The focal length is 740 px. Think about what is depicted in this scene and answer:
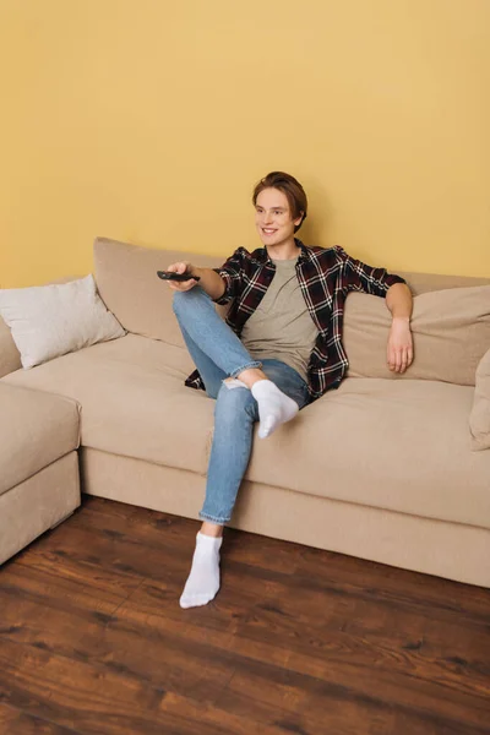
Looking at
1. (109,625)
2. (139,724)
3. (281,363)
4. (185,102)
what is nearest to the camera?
(139,724)

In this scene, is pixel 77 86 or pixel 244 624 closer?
pixel 244 624

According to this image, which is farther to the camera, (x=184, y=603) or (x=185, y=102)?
(x=185, y=102)

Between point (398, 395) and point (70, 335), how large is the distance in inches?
49.1

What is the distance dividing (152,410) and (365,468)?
2.25 feet

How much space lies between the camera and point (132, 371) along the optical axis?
2555 mm

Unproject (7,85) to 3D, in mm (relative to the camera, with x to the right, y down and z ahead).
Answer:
(-1066, -1269, 3312)

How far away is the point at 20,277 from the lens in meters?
3.61

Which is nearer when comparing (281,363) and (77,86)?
(281,363)

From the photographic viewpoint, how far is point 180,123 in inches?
119

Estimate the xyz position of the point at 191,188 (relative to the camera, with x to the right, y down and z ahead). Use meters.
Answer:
(-0.22, -0.75, 3.07)

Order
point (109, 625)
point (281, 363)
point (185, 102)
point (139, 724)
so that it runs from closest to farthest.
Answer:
point (139, 724)
point (109, 625)
point (281, 363)
point (185, 102)

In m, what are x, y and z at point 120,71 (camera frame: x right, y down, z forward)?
(-0.52, -1.23, 3.07)

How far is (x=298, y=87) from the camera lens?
109 inches

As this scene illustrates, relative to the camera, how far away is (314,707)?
1656 millimetres

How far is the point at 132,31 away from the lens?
298 centimetres

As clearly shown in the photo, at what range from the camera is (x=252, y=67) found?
281 cm

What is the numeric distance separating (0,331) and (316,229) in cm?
126

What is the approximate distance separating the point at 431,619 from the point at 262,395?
2.46ft

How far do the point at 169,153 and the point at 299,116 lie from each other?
59cm

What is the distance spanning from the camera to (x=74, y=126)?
324 cm

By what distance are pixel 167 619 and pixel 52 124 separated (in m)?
2.30

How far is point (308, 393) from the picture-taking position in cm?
244
